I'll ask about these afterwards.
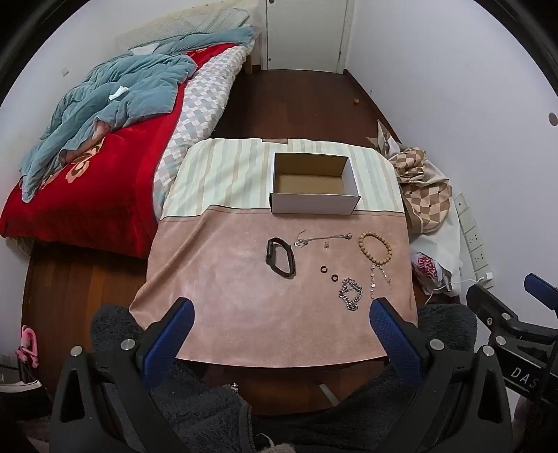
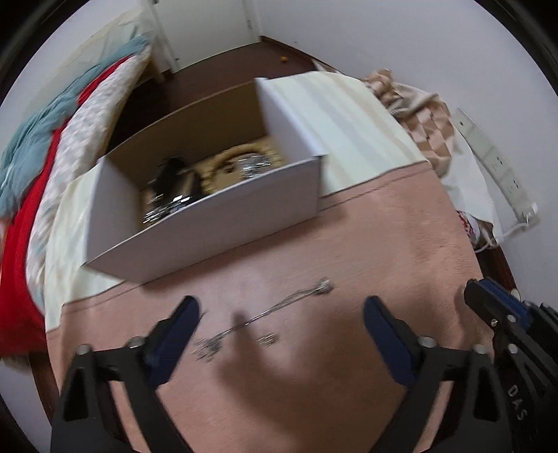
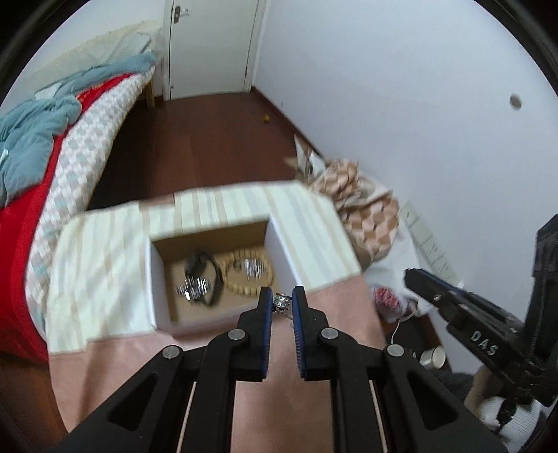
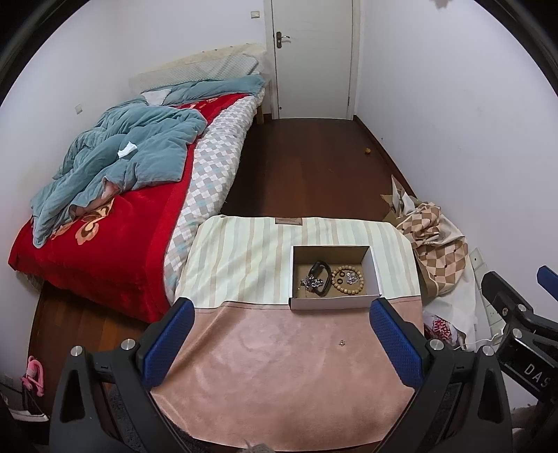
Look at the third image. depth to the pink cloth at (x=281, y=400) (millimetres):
220
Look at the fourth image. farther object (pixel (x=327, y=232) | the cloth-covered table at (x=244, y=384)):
pixel (x=327, y=232)
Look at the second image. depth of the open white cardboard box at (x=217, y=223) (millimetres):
128
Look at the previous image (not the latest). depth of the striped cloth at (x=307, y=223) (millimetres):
394
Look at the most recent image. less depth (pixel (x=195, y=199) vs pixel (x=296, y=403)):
pixel (x=296, y=403)
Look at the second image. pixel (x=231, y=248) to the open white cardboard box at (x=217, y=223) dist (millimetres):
43
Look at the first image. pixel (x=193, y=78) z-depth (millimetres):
745
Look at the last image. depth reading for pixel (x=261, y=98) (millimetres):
1537
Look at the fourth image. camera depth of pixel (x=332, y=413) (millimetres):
292
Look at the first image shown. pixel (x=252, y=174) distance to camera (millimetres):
496
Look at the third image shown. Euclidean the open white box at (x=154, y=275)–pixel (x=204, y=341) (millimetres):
110
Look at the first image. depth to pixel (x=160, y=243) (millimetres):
418
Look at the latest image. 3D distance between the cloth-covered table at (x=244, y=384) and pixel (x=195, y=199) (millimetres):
539
